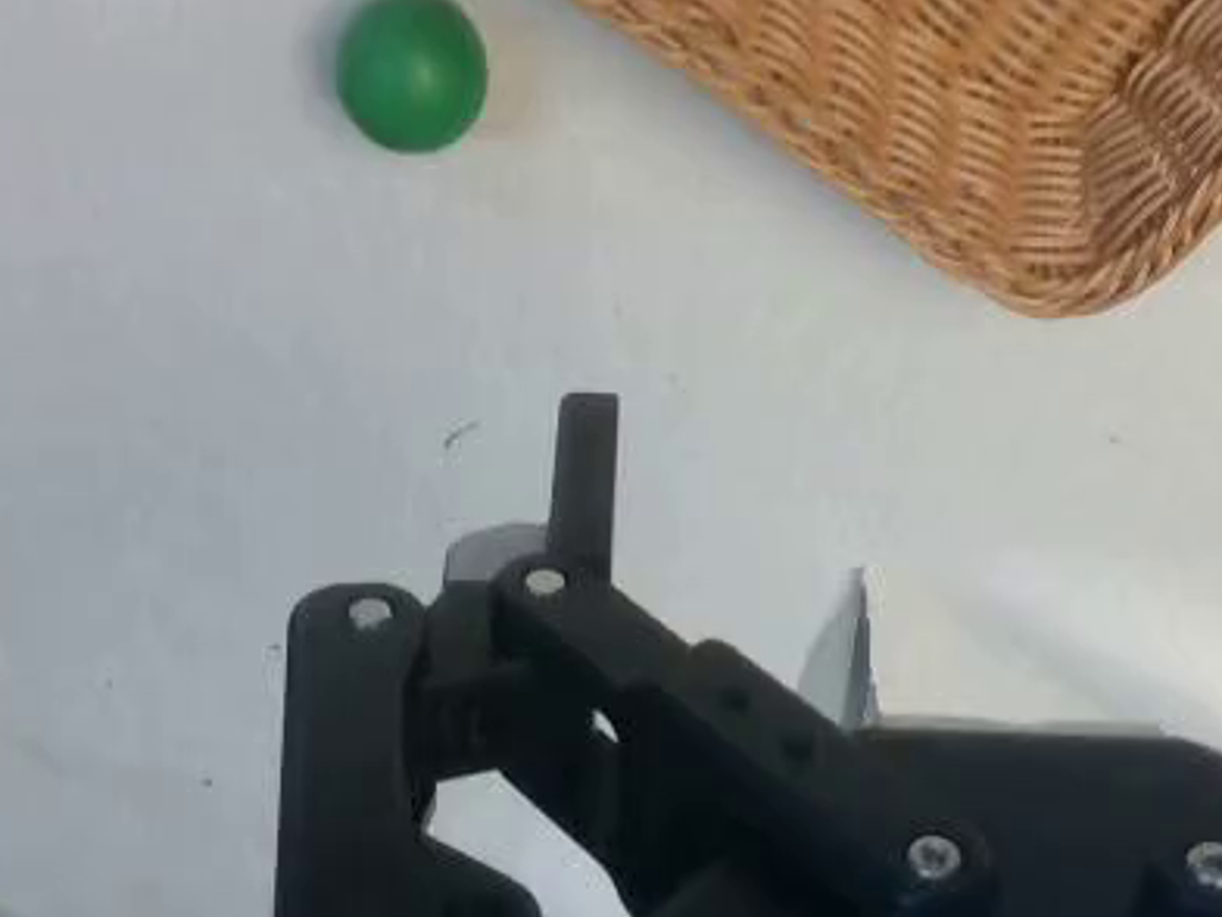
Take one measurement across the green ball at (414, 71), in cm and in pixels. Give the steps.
Physical span ~ 4.0 cm
Opposite edges: (338, 71), (484, 71)
Apparent span = 484 - 338 = 146 px
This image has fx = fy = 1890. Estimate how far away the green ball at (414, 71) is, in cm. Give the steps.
Distance = focal length * physical span / apparent span = 1890 * 4.0 / 146 = 51.8 cm
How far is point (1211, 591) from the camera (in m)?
0.71
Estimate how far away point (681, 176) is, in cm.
58.8
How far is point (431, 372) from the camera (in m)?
0.64
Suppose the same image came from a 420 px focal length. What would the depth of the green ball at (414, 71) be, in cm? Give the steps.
Distance = focal length * physical span / apparent span = 420 * 4.0 / 146 = 11.5 cm
